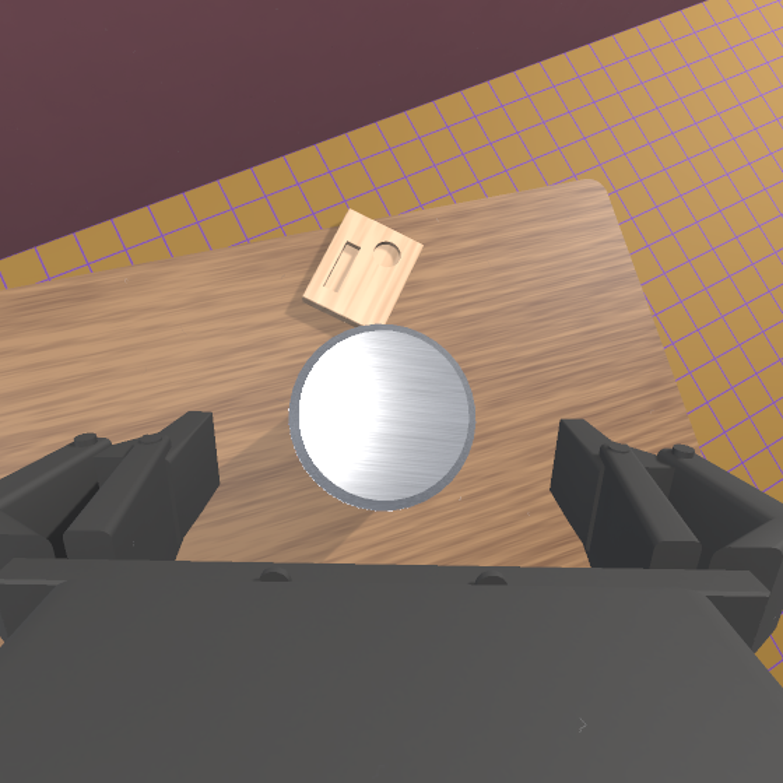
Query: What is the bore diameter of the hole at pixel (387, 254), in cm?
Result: approximately 1.7 centimetres
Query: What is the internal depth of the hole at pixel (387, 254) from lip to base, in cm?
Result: approximately 0.4 centimetres
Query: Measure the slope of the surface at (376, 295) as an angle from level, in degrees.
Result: approximately 0°
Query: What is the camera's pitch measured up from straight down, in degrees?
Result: approximately 13°
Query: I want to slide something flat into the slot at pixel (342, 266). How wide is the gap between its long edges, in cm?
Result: approximately 1.0 centimetres
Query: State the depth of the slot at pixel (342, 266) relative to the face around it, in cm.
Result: approximately 0.5 centimetres
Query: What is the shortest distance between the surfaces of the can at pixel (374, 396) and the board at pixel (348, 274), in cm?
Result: approximately 2.5 centimetres
